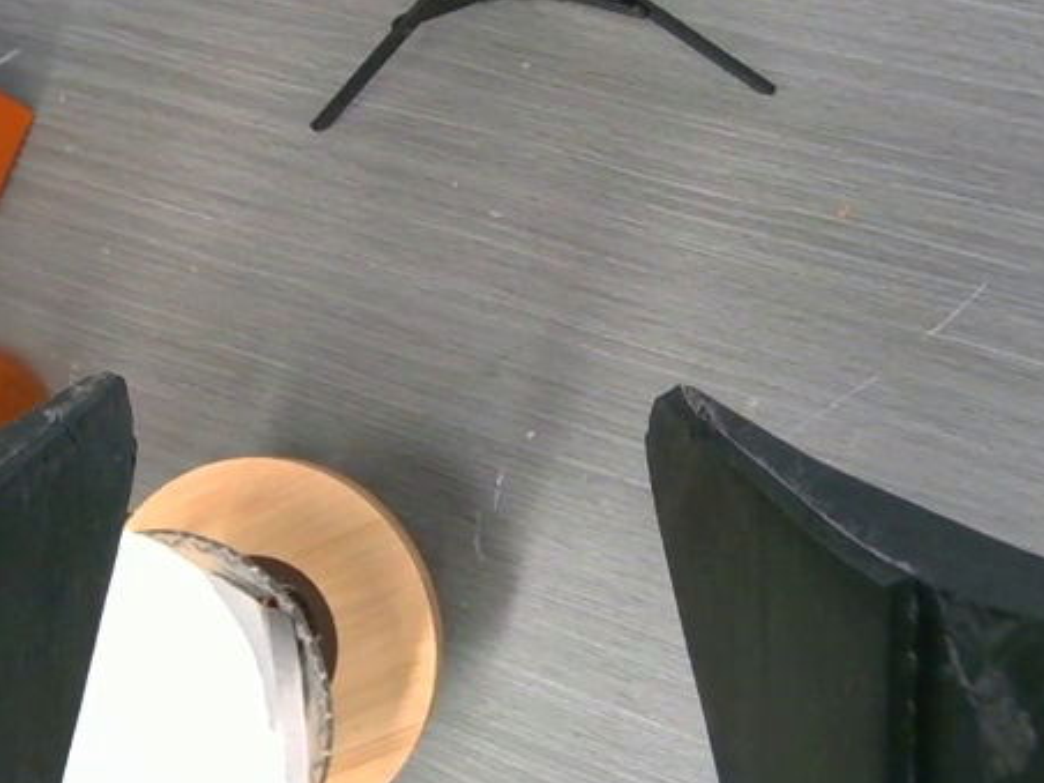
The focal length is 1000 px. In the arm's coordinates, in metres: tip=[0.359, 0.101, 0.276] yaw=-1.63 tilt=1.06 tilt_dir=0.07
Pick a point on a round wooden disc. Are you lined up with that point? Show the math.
Round wooden disc: at (273, 504)
Where the gripper would land if lowered straight down: (548, 436)
Error right in the image ~ -0.082 m
Error up in the image ~ -0.024 m
Image right, in the arm's axes = (cos(yaw), sin(yaw)) = (cos(-1.63), sin(-1.63)) = (-0.059, -0.998)
Image up, in the arm's axes = (-sin(yaw), cos(yaw)) = (0.998, -0.059)
Move = error right * image right + error up * image up = -0.082 * (-0.059, -0.998) + (-0.024) * (0.998, -0.059) = (-0.019, 0.083) m
Target = tip + move = (0.359, 0.101) + (-0.019, 0.083) = (0.340, 0.184) m
Length of the move = sqrt((-0.019)**2 + 0.083**2) = 0.085 m
Lined up (within 0.02 m)? 0.085 >= 0.02, so no
